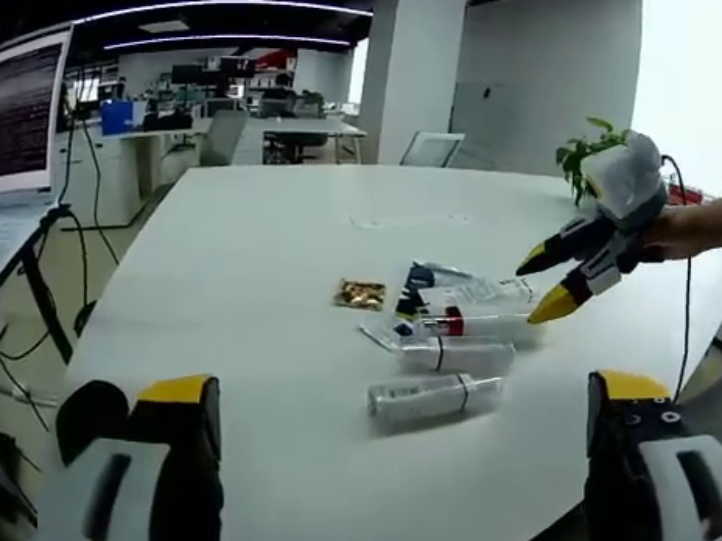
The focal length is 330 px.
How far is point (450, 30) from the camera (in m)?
2.82
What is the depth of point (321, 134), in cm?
246.5
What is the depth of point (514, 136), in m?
3.31
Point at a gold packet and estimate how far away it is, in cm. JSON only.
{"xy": [364, 296], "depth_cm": 43.3}
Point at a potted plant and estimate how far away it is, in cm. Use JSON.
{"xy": [570, 156], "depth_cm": 108.4}
